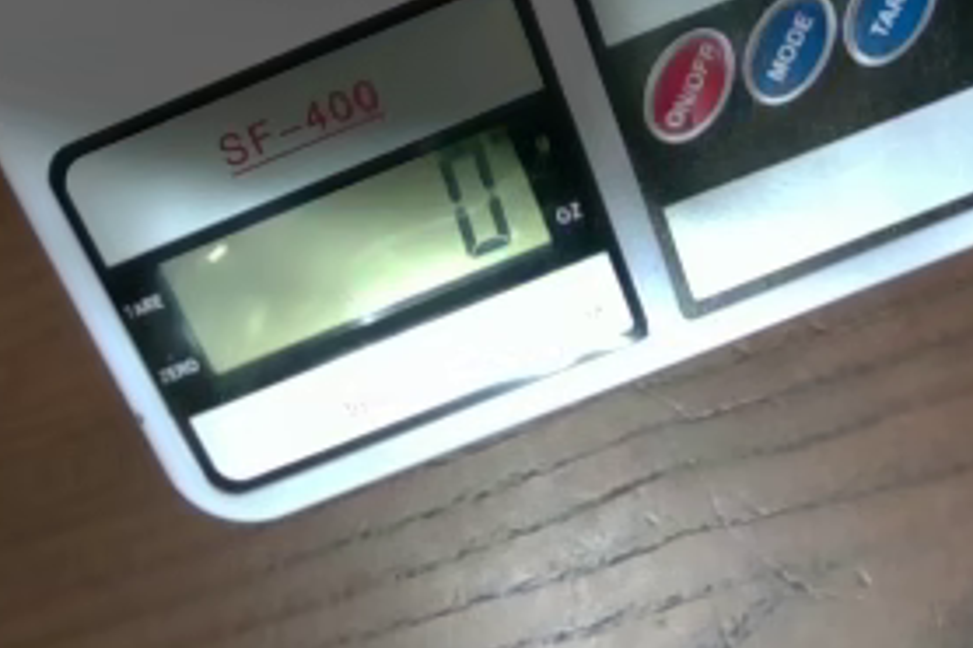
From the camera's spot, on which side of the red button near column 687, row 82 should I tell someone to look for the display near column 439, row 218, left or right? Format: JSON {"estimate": "left"}
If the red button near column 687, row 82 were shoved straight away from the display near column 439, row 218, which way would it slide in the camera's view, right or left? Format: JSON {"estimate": "right"}
